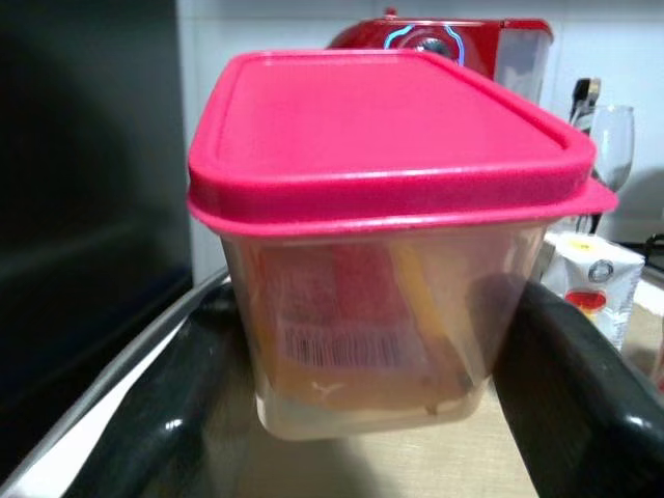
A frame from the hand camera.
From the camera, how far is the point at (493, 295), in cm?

Roughly 7 centimeters from the viewpoint.

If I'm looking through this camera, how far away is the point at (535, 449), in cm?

I'd estimate 7 centimeters.

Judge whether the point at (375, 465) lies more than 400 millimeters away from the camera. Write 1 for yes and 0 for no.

0

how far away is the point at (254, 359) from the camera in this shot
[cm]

Around 8 centimeters.

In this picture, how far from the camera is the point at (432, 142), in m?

Roughly 0.07 meters.

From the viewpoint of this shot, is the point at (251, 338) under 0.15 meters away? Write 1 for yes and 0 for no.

1

